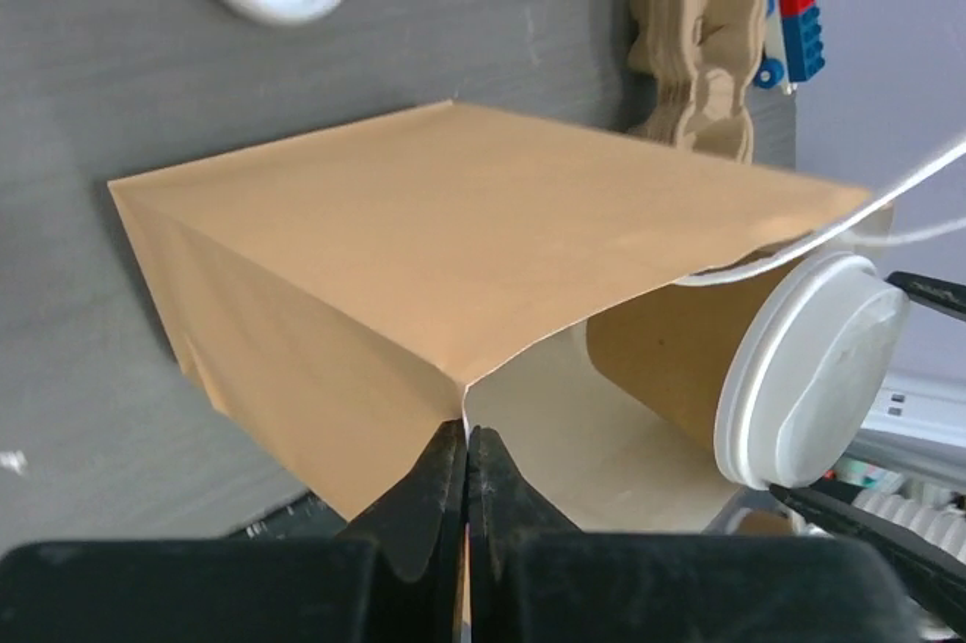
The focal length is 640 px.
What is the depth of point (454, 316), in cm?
15.4
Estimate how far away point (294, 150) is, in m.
0.34
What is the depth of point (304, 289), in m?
0.17
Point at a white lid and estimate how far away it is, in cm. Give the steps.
Location: (811, 363)
Endpoints: (754, 487), (859, 257)
Span in the image = √((859 - 754)² + (487 - 257)²) = 253 px
Actual span ≈ 8.5 cm
Depth = focal length · actual span / span in the image = 640 · 8.5 / 253 = 21.5 cm
